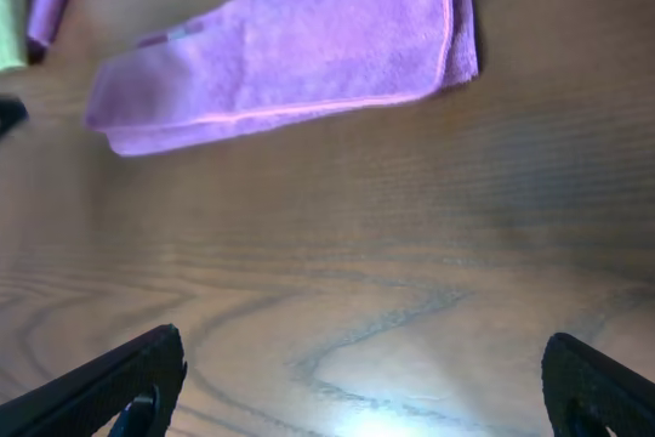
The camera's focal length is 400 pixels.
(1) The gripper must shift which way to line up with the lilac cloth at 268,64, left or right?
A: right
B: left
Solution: B: left
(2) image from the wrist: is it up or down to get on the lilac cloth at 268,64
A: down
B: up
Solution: B: up
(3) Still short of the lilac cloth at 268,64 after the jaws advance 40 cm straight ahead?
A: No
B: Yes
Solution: A: No
